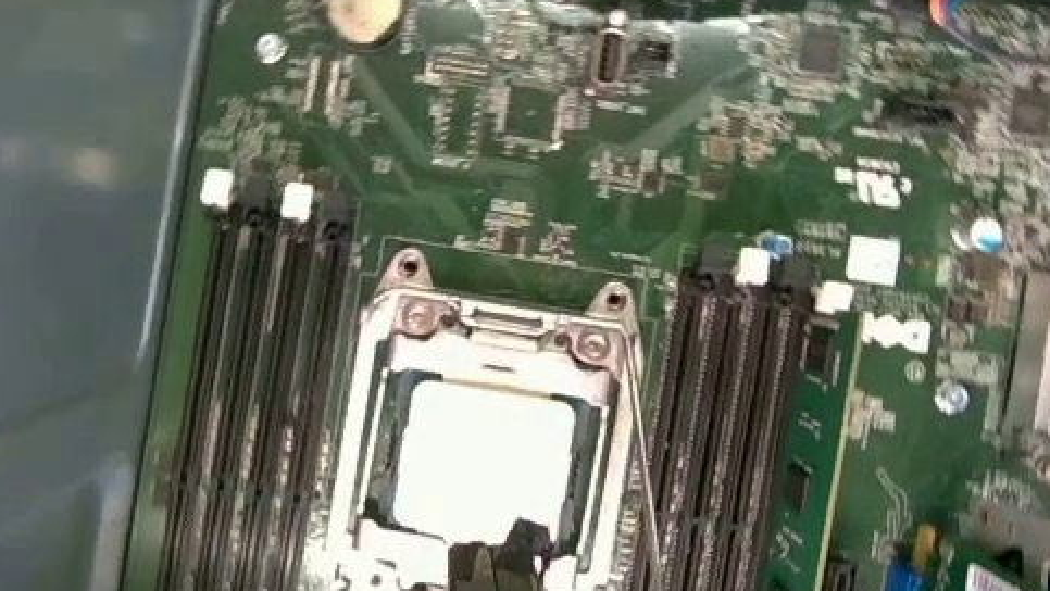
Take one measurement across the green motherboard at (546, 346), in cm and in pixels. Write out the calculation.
Physical span ≈ 22.8 cm
Edges: (171, 293), (1010, 413)
Span in the image = √((1010 - 171)² + (413 - 293)²) = 848 px
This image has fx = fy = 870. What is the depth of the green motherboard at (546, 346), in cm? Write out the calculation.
Distance = focal length × physical span / span in the image = 870 × 22.8 / 848 = 23.4 cm
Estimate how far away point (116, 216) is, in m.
0.197
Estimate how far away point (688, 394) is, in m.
0.228
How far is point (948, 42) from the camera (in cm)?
23.1
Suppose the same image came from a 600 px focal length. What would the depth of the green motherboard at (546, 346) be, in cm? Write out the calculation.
Distance = focal length × physical span / span in the image = 600 × 22.8 / 848 = 16.1 cm
